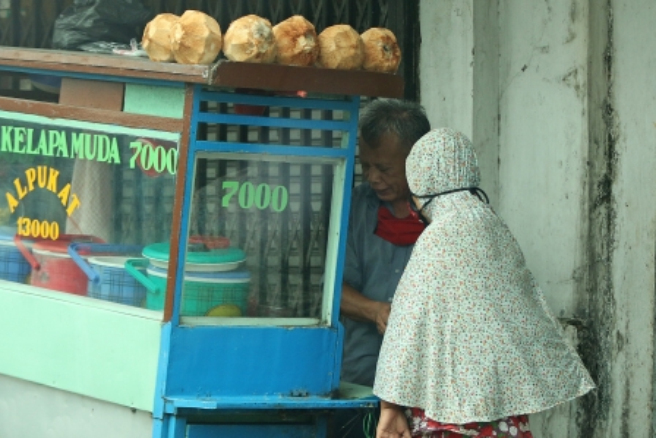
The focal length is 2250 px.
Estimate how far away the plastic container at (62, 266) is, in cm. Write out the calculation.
Endpoints: (13, 240), (102, 240)
Actual span ≈ 26.6 cm
Apparent span = 102 - 13 = 89 px
Depth = focal length · actual span / apparent span = 2250 · 26.6 / 89 = 672.5 cm
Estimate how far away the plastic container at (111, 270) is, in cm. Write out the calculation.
Endpoints: (67, 247), (142, 247)
Actual span ≈ 21.7 cm
Apparent span = 142 - 67 = 75 px
Depth = focal length · actual span / apparent span = 2250 · 21.7 / 75 = 651.0 cm
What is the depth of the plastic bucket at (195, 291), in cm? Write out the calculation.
Endpoints: (125, 270), (250, 282)
Actual span ≈ 34.3 cm
Apparent span = √((250 - 125)² + (282 - 270)²) = 126 px
Depth = focal length · actual span / apparent span = 2250 · 34.3 / 126 = 612.5 cm
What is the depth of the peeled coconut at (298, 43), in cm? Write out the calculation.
Endpoints: (295, 14), (295, 66)
Actual span ≈ 13.5 cm
Apparent span = 66 - 14 = 52 px
Depth = focal length · actual span / apparent span = 2250 · 13.5 / 52 = 584.1 cm
